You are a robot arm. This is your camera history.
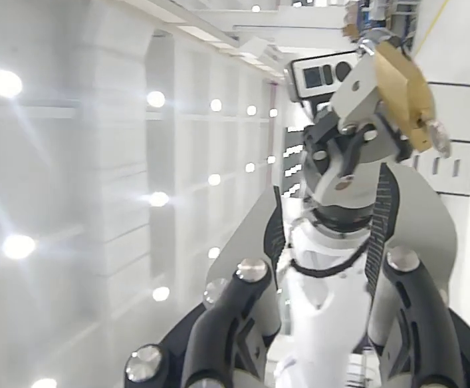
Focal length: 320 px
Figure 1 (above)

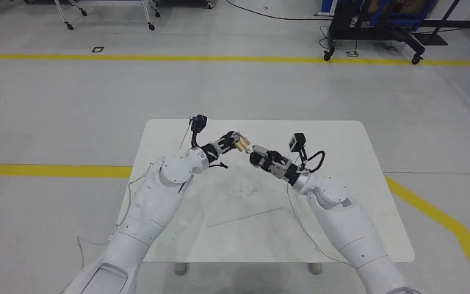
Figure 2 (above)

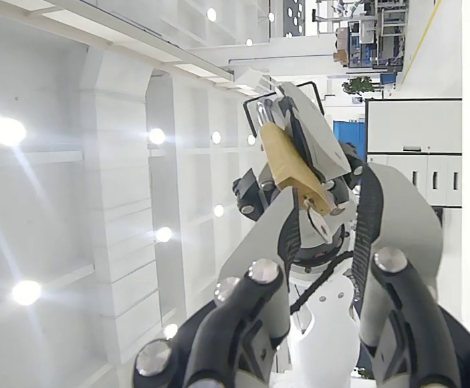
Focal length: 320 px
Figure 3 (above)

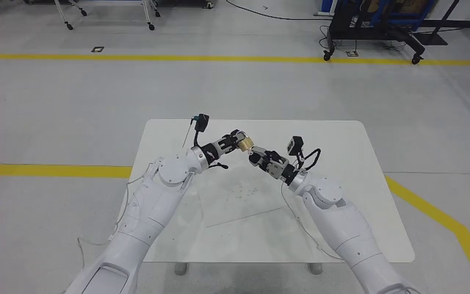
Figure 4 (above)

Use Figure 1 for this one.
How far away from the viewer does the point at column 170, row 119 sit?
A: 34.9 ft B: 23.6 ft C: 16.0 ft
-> C
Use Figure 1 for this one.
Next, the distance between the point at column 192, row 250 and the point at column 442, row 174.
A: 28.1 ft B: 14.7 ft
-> B
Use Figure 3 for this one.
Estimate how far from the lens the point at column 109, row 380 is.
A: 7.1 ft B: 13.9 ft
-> B
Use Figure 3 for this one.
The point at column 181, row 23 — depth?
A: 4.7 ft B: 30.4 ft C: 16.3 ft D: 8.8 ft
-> C
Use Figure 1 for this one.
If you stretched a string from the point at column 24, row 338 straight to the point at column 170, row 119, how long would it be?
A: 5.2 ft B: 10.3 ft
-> B
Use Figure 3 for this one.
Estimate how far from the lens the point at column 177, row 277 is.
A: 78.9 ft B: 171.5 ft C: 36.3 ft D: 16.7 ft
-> D
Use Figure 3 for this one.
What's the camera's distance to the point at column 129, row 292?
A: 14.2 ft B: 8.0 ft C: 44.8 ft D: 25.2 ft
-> A
